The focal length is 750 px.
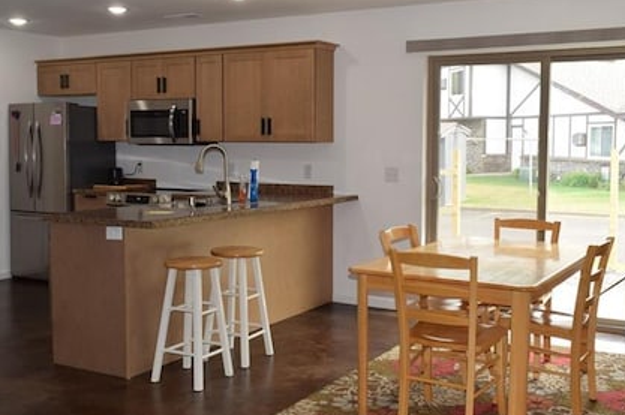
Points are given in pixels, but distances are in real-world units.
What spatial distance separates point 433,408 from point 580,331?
0.83 metres

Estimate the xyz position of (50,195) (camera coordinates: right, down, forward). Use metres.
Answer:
(-2.47, -0.11, 7.10)

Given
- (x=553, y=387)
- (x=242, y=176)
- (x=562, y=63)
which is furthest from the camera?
(x=242, y=176)

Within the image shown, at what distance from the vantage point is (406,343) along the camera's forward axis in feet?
11.5

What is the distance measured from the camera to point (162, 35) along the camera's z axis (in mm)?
7149

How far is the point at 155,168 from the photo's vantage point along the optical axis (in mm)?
7359

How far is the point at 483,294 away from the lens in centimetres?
338

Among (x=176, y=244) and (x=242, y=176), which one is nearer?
(x=176, y=244)

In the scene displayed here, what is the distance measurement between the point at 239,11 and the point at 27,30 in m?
2.46

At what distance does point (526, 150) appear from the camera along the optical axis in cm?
574

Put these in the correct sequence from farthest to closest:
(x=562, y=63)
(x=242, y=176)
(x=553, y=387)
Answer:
(x=242, y=176) > (x=562, y=63) > (x=553, y=387)

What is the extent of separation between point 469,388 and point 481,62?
322cm

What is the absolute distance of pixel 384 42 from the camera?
19.9 ft

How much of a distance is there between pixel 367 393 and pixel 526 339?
100cm

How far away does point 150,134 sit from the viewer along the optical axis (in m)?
6.82

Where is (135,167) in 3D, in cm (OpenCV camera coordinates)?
(-176, -40, 748)

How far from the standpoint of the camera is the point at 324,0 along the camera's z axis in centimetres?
569

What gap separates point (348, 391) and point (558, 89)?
2903 mm

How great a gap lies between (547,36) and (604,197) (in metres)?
1.25

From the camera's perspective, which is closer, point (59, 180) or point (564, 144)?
point (564, 144)

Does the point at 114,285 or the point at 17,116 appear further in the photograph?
the point at 17,116

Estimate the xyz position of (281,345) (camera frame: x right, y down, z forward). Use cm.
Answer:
(-21, 93, 508)

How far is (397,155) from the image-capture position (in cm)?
608
